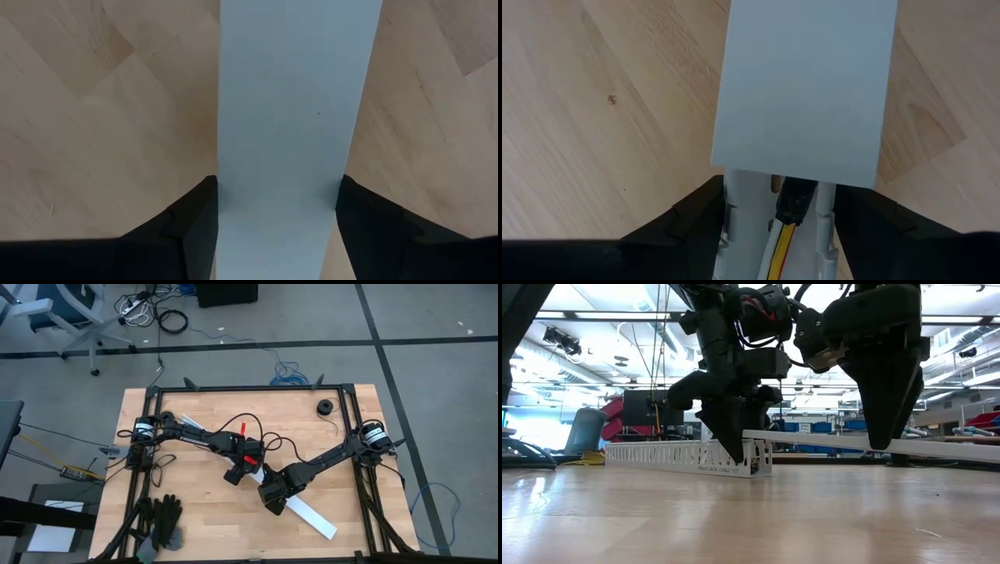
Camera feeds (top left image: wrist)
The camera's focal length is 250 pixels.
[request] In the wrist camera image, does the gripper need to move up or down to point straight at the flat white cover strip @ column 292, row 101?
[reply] up
